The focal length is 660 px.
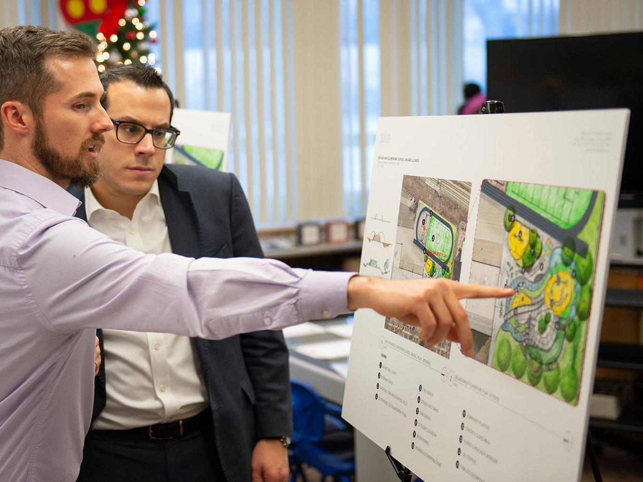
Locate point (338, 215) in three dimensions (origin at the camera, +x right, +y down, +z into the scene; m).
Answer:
(0.14, -0.22, 5.55)

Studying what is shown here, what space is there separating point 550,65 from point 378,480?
1.80 metres

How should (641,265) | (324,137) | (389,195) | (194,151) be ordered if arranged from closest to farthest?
(389,195) → (194,151) → (641,265) → (324,137)

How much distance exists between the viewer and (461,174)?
1.26 meters

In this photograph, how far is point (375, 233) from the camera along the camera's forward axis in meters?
1.54

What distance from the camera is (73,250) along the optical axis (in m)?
1.01

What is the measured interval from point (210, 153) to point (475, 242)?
5.75 feet

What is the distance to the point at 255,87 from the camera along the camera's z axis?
202 inches

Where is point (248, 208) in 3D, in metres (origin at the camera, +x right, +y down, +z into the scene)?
(-0.21, -0.09, 1.87)

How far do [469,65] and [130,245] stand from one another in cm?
488

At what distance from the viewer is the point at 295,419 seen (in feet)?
8.60

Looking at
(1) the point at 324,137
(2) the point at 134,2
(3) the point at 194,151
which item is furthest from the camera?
(1) the point at 324,137

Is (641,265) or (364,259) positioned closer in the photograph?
(364,259)

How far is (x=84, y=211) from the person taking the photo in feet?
5.50

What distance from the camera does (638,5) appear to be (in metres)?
5.91

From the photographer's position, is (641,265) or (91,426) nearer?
(91,426)

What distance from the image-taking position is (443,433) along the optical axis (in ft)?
4.11

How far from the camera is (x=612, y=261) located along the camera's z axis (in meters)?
3.77

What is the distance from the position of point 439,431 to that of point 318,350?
1.74m

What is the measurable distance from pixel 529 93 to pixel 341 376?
1388 mm

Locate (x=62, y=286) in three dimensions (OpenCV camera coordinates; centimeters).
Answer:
(-40, 7, 102)

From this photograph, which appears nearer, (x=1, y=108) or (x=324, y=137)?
(x=1, y=108)

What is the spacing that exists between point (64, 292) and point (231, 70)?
4265 millimetres
